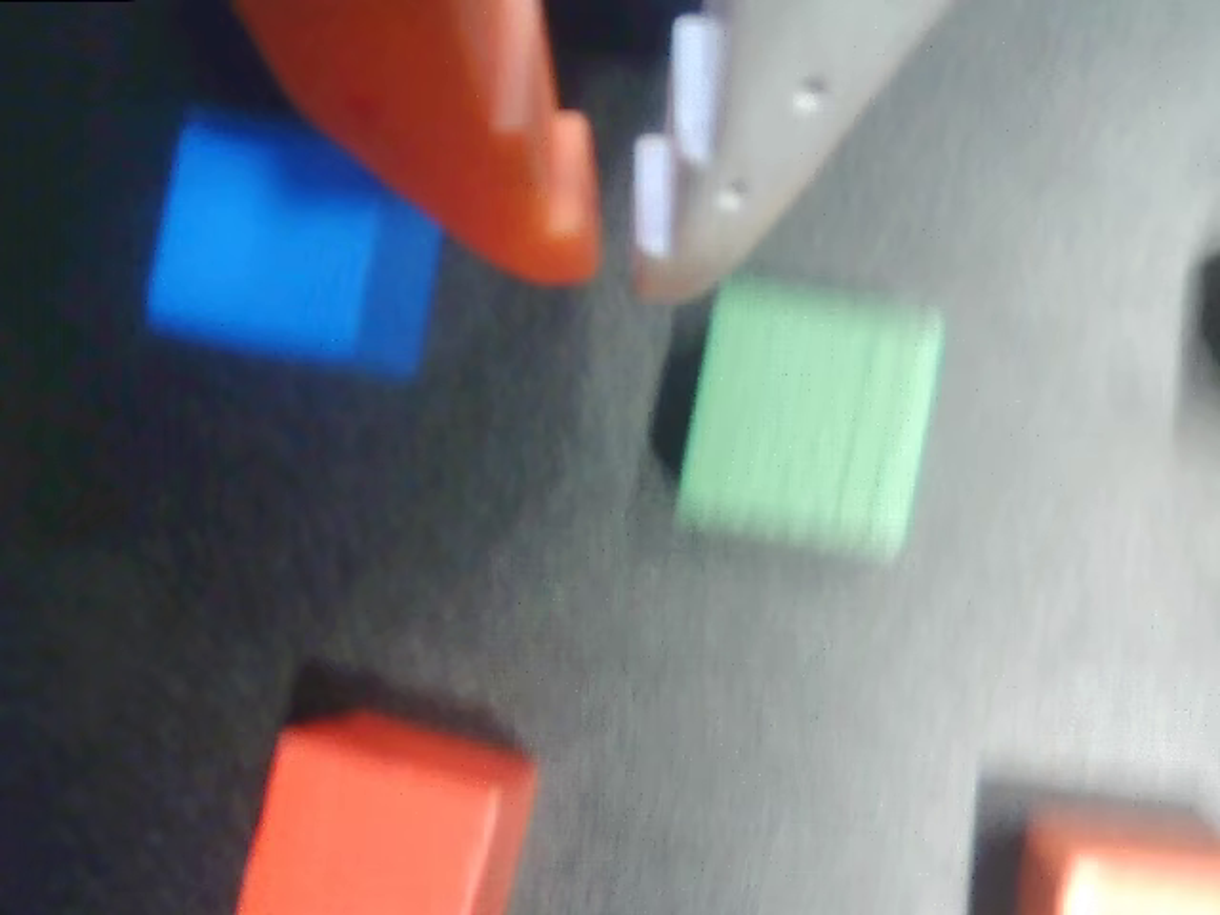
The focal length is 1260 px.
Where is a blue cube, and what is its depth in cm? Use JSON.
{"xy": [288, 237], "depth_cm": 17.3}
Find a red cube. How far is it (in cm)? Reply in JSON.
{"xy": [384, 826], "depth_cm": 16.6}
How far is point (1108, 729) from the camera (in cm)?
18.4
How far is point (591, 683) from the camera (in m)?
0.195
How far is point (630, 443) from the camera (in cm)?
19.6
